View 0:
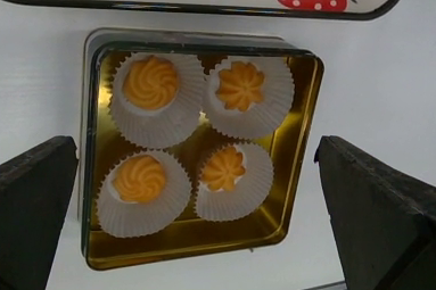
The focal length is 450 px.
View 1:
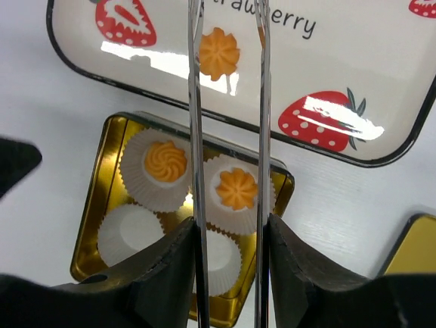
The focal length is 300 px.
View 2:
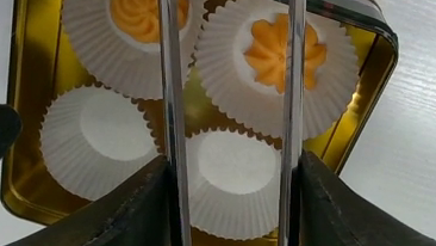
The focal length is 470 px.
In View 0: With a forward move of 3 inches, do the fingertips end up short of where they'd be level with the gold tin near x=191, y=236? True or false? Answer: False.
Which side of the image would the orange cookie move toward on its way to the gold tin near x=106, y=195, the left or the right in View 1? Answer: Left.
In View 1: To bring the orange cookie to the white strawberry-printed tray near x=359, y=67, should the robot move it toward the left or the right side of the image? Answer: Right.
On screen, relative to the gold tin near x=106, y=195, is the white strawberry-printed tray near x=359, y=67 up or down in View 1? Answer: Up.
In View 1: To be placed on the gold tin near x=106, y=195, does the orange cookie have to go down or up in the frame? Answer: Down.
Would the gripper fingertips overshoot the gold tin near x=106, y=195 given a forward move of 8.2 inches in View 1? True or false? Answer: True.
